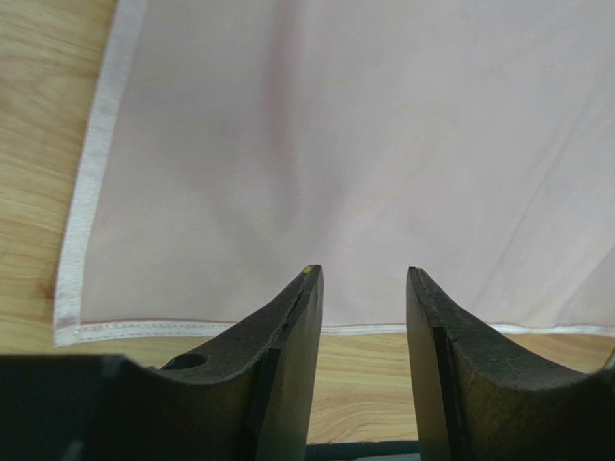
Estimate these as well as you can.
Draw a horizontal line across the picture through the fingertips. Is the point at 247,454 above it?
no

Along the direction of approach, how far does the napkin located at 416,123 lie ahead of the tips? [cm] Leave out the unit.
9.8

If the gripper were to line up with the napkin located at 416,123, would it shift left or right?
right

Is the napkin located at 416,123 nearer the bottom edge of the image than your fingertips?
no

